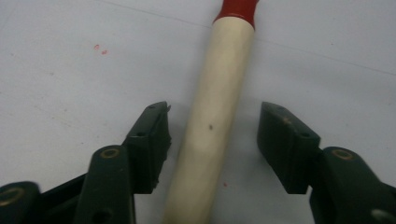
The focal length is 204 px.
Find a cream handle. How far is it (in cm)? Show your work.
Pixel: (215, 116)
Edges: (192, 107), (232, 117)
Size in pixels = √((232 - 192)² + (117 - 107)²) = 41 px
True size ≈ 1.8 cm
Depth = focal length · true size / size in pixels = 204 · 1.8 / 41 = 9.0 cm
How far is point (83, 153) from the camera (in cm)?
10.8
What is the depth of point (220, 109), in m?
0.10
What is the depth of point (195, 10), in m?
0.13
